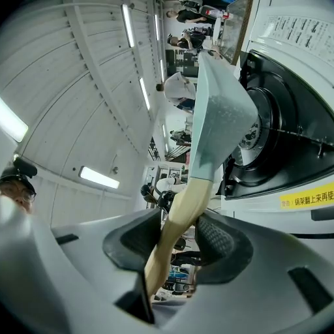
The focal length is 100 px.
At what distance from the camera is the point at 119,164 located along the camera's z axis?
10.167 ft

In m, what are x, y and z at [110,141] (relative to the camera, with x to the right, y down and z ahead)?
(-1.564, -0.686, 2.491)

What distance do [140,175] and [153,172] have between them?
1.859 ft

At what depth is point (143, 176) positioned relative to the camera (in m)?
4.266

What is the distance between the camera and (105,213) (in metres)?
2.499

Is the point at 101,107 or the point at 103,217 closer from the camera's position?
the point at 101,107

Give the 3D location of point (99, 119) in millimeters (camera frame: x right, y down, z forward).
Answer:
(-1601, -1079, 1974)

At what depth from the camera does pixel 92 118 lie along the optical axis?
1.794 m

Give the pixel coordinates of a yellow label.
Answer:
[323,192]

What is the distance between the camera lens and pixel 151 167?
13.906ft

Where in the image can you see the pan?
(219, 110)

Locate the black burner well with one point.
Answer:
[278,137]

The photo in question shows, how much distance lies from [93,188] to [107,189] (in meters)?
0.512

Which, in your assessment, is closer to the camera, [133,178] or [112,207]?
[112,207]

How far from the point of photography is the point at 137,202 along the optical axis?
4025 millimetres

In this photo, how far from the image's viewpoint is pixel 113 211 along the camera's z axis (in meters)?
2.832

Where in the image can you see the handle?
(183, 202)

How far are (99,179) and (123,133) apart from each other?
1.801m

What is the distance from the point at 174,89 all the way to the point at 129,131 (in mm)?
1891

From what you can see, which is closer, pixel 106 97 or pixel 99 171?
pixel 106 97

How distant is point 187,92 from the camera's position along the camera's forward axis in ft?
6.164
